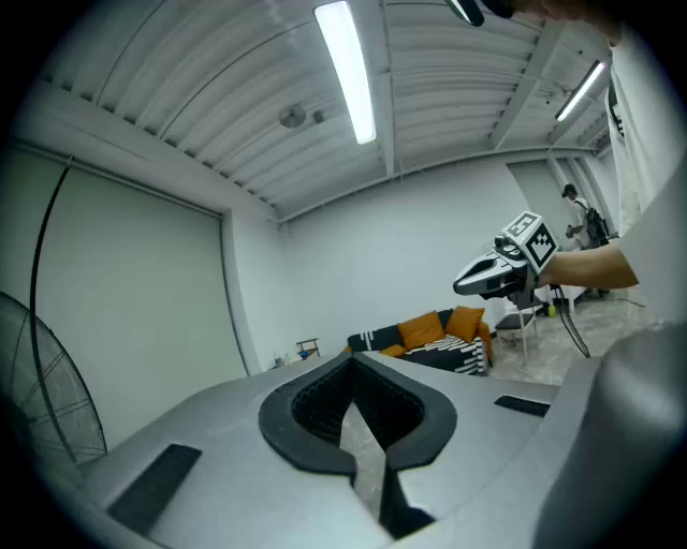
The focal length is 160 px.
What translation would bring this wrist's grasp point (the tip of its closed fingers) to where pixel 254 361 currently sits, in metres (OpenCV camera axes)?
(-0.963, 0.875, 1.326)

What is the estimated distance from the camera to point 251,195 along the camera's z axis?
1942 mm

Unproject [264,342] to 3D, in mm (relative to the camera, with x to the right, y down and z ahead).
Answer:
(-904, 770, 1598)

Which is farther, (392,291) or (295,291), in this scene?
(295,291)

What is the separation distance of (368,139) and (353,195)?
1.15 m

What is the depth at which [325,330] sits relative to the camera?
2.35 metres

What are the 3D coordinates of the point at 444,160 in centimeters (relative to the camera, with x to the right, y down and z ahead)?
(142.7, -164.6, 188.4)

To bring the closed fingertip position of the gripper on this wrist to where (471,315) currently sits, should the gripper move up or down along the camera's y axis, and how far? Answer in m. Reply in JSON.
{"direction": "down", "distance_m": 0.406}

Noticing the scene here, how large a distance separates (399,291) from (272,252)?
6.253 ft

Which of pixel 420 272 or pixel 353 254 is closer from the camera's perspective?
pixel 420 272

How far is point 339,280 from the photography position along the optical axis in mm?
2363

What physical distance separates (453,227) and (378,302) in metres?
1.53

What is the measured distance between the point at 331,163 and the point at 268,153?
78.6 cm

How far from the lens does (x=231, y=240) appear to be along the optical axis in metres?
1.62

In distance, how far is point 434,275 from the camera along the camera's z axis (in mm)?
2070

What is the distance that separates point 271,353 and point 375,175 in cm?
270.2

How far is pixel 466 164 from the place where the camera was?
79.50 inches

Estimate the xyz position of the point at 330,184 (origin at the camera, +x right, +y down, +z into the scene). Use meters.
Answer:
(-0.257, -1.341, 2.296)

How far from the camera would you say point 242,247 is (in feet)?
5.62

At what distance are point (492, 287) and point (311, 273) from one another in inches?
93.77

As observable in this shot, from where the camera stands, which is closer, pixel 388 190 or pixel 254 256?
pixel 254 256

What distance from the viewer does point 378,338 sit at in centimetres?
210.3

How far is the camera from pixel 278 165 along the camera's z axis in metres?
1.67

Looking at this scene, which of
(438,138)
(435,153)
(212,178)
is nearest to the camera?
(212,178)

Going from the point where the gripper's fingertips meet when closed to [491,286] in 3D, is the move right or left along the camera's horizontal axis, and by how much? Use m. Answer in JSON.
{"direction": "right", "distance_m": 0.237}

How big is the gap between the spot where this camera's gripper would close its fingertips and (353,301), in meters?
2.22

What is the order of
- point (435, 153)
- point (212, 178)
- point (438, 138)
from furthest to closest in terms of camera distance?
point (435, 153) → point (438, 138) → point (212, 178)
